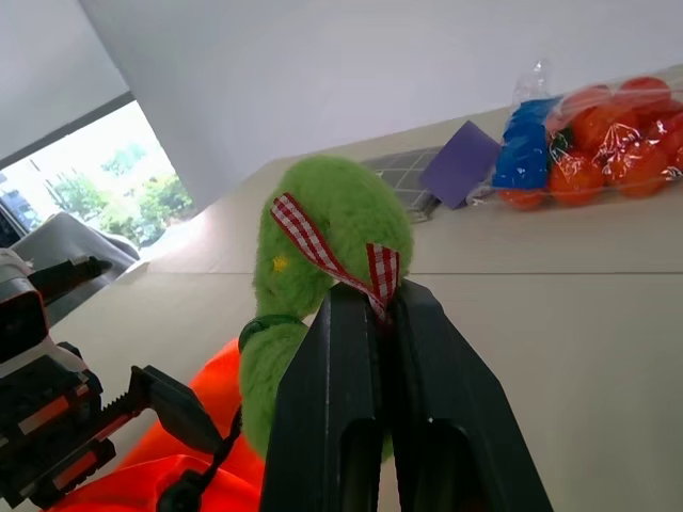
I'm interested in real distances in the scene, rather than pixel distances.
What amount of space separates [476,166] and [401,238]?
1.156 feet

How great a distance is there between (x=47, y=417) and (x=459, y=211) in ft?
1.146

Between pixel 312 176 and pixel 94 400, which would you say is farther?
pixel 94 400

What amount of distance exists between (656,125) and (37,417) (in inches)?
16.42

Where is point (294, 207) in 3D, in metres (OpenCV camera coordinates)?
(-0.010, -0.011, 0.095)

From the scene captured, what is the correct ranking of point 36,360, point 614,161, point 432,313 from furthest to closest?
point 614,161, point 36,360, point 432,313

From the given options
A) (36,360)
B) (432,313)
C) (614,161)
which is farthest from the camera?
(614,161)

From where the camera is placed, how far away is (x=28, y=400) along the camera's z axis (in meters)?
0.185

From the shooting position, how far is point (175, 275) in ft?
1.966

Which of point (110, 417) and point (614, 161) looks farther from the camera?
point (614, 161)

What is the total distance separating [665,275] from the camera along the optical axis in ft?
0.789

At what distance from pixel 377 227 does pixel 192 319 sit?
1.337 feet

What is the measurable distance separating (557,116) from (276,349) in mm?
347

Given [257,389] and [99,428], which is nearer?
[257,389]

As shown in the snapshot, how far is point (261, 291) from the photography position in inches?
4.49

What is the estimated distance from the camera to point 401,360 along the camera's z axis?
0.070 meters

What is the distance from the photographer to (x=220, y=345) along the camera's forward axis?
1.262 feet

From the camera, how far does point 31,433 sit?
7.42 inches

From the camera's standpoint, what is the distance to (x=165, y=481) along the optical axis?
0.202 meters

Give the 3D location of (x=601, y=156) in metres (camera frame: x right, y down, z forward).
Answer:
(0.202, -0.077, 0.320)

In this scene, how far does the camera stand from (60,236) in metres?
0.967

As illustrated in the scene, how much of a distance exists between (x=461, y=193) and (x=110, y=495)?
36.2 cm

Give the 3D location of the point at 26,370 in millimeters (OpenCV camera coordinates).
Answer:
(-142, 52, 191)
